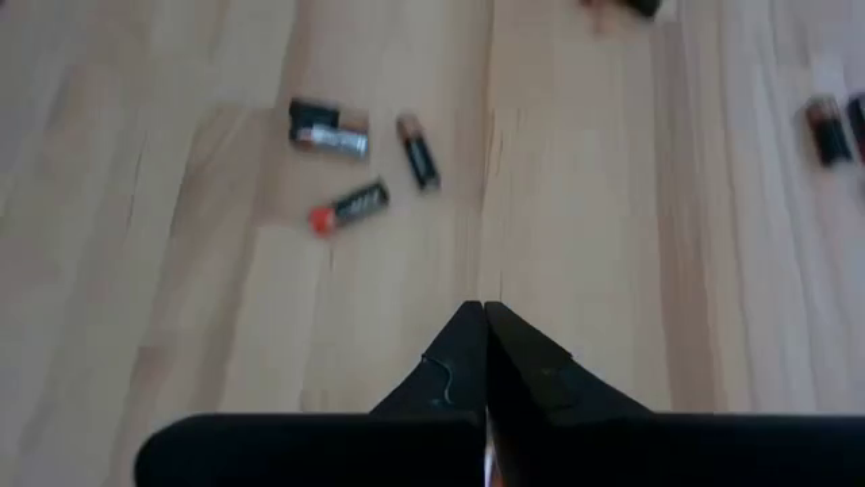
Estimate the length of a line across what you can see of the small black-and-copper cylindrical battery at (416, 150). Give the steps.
Actual size ≈ 5.0 cm
Endpoints: (404, 115), (431, 189)
Size in the image = sqrt((431 - 404)^2 + (189 - 115)^2) = 79 px
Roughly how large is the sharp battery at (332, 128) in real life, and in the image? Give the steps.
Actual size ≈ 4.7 cm
Endpoints: (291, 122), (368, 135)
Size in the image = sqrt((368 - 291)^2 + (135 - 122)^2) = 78 px
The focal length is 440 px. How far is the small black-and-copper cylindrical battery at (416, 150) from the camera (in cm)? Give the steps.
Depth = focal length * actual size / size in the image = 440 * 5.0 / 79 = 27.8 cm
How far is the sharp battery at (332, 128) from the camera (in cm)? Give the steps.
Depth = focal length * actual size / size in the image = 440 * 4.7 / 78 = 26.5 cm
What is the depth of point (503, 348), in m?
0.079
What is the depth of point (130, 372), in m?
0.235
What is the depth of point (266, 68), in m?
0.291
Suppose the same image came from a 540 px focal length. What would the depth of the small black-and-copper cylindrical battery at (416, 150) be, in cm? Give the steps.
Depth = focal length * actual size / size in the image = 540 * 5.0 / 79 = 34.2 cm
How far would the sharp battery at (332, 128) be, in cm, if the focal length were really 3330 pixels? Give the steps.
Depth = focal length * actual size / size in the image = 3330 * 4.7 / 78 = 200.7 cm
